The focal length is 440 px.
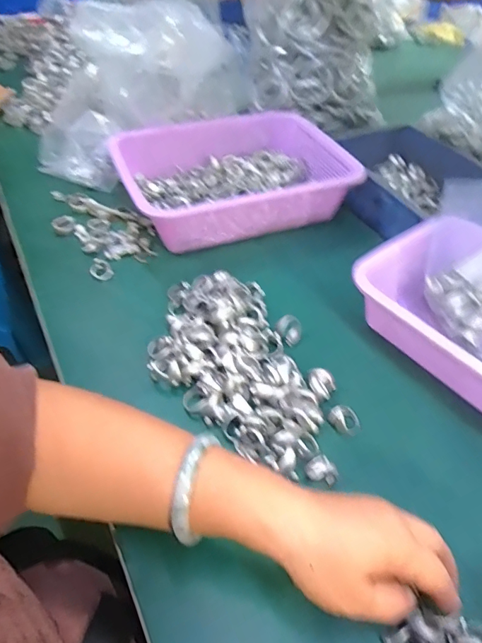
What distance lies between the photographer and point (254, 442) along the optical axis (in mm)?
382

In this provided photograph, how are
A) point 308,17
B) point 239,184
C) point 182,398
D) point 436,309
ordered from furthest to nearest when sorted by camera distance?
point 308,17 > point 239,184 > point 436,309 > point 182,398

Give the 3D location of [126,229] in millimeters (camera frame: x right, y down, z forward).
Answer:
(-151, -122, 587)

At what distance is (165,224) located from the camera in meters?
0.503

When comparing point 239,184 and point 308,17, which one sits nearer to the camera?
point 239,184

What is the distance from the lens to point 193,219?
0.514m

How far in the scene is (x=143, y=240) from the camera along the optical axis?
0.578 m

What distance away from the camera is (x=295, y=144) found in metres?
0.690

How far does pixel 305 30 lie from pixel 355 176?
29.4cm

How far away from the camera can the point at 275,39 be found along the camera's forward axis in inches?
28.09

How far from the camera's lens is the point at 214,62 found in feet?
2.205

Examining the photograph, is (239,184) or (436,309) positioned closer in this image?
(436,309)

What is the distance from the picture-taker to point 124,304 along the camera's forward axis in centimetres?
51.2

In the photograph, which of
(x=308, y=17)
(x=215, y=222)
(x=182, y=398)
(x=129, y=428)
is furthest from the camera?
(x=308, y=17)

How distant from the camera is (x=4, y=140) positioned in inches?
29.81

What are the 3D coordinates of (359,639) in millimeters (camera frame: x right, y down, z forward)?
(79, 212, 295)

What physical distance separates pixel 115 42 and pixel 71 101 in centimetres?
18.0

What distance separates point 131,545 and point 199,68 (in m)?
0.629

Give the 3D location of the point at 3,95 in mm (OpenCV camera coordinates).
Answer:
(-440, -420, 821)

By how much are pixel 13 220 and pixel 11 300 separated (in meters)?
0.561

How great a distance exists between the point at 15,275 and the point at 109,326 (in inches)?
29.11

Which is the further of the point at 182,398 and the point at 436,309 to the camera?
the point at 436,309

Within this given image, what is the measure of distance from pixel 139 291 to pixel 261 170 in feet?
0.838
